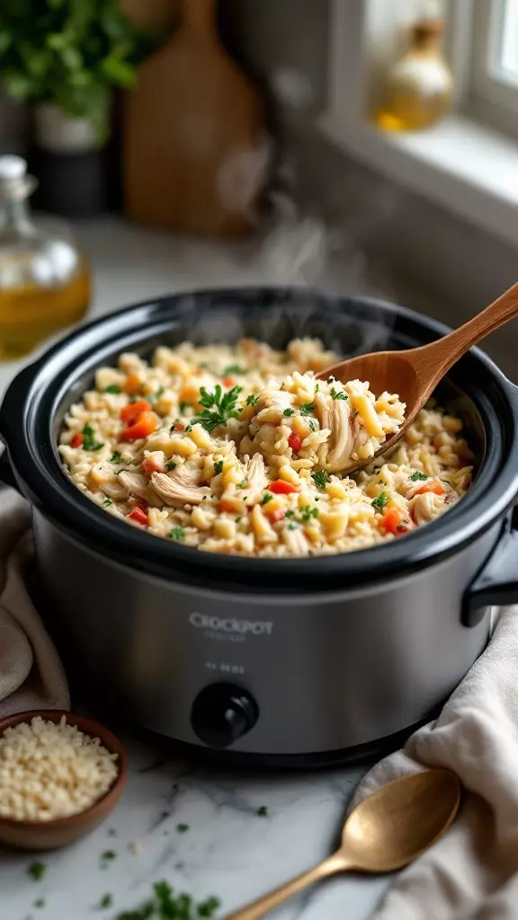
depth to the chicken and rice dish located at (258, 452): 114.0 centimeters.
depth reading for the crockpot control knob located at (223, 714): 104.9 centimeters.
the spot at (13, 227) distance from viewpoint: 152.0 centimeters.
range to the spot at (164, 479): 111.4 centimeters.
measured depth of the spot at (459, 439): 121.6 centimeters.
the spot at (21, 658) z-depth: 114.1 centimeters.
